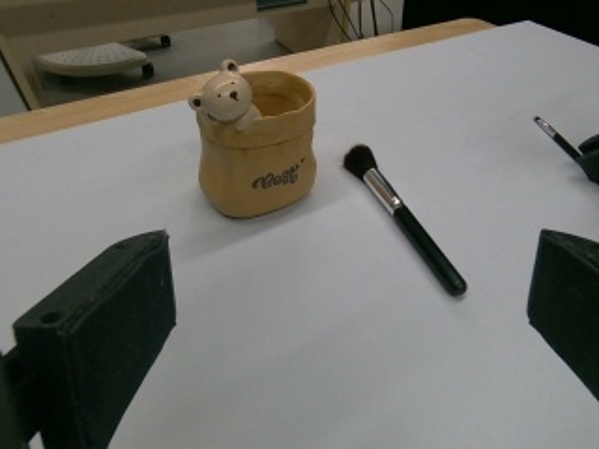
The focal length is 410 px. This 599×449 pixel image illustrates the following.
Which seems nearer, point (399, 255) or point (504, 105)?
point (399, 255)

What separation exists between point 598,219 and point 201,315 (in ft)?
0.94

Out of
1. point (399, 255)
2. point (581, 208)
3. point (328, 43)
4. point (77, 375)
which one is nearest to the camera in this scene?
point (77, 375)

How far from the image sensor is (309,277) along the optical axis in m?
0.25

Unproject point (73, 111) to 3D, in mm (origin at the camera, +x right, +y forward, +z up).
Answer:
(-240, 438, 121)

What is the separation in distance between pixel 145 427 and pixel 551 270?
0.18 metres

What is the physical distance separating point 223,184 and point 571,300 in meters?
0.22

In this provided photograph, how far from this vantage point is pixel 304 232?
11.08 inches

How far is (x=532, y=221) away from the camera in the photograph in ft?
0.95

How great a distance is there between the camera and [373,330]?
227 mm

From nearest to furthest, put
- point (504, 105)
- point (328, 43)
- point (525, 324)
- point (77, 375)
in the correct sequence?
point (77, 375) < point (525, 324) < point (504, 105) < point (328, 43)

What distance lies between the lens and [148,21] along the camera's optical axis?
4.307 ft

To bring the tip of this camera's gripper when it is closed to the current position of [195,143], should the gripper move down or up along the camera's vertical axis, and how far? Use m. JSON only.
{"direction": "up", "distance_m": 0.079}

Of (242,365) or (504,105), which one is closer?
(242,365)

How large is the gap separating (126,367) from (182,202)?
9.31 inches

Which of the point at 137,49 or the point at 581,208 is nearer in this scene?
the point at 581,208

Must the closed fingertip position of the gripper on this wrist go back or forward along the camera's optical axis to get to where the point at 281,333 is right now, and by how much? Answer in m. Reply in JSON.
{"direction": "forward", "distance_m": 0.112}

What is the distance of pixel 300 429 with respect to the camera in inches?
7.42

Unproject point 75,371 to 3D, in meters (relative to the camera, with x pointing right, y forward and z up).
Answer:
(-0.034, 0.063, -0.023)

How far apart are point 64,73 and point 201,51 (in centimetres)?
63.7

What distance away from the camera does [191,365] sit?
21.1 centimetres

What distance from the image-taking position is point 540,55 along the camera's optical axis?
51.5cm

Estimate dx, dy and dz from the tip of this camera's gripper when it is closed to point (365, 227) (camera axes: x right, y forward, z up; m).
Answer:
(0.035, 0.172, 0.006)

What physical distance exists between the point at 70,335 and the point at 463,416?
18.9cm

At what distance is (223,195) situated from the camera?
0.28 metres

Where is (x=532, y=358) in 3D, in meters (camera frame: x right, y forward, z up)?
(0.125, 0.214, -0.072)

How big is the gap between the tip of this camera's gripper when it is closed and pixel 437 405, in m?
0.13
